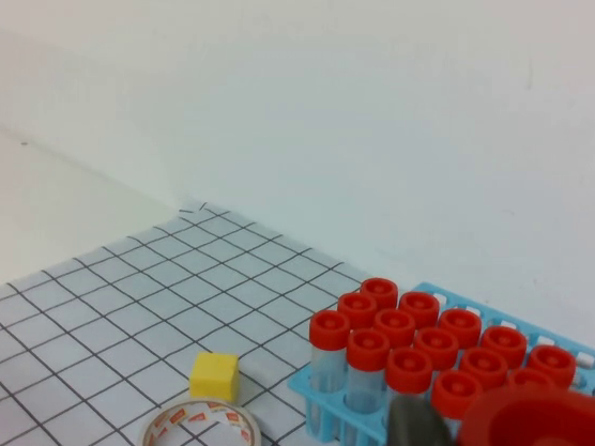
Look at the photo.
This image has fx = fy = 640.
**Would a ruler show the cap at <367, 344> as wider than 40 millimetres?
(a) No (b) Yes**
(a)

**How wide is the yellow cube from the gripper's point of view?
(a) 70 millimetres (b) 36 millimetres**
(b)

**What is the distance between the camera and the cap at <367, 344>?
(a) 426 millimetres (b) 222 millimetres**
(a)

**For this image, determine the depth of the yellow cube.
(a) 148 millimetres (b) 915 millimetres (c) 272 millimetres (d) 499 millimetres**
(d)

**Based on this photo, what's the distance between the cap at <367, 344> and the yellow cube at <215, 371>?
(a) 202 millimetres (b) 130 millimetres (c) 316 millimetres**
(b)

